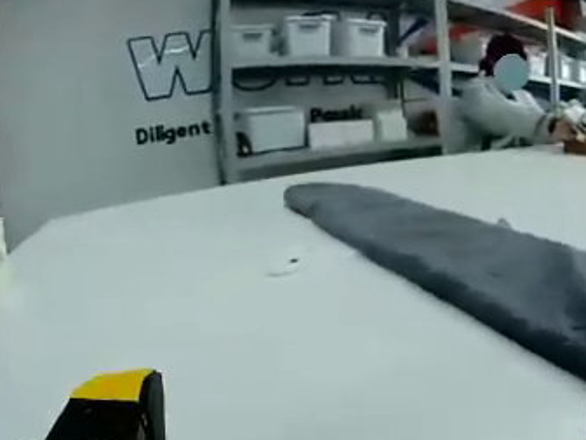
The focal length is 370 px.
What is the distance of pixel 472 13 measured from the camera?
2480mm

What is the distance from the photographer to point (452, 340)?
0.709 feet

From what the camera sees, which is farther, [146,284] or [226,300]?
[146,284]

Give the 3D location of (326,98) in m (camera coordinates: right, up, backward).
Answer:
(0.231, 0.936, -2.732)

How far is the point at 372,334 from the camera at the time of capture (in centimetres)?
24.0

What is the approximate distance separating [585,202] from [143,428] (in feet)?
2.096

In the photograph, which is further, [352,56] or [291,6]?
[291,6]

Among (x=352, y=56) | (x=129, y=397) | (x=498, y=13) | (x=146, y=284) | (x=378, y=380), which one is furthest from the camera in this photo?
(x=498, y=13)

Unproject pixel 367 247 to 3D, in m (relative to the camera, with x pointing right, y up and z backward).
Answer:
(0.078, -0.029, -0.380)

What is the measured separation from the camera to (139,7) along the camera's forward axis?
2.123m

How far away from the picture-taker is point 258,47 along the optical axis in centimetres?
204.5

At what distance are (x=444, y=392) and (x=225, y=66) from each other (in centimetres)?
194.3

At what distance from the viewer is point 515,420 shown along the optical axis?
0.451 ft

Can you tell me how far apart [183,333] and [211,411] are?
0.097m

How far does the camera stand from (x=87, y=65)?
2069 mm

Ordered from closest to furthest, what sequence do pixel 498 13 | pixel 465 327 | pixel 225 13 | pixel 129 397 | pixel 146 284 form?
pixel 129 397 → pixel 465 327 → pixel 146 284 → pixel 225 13 → pixel 498 13

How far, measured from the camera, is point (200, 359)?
23.6cm

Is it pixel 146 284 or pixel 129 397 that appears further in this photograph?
pixel 146 284

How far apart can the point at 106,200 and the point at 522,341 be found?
2.604 metres

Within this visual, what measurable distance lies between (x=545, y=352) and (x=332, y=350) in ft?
0.448

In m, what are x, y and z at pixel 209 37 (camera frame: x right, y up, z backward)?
(-0.647, 1.265, -2.349)

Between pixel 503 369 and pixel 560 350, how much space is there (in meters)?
0.038

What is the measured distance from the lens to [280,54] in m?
2.113
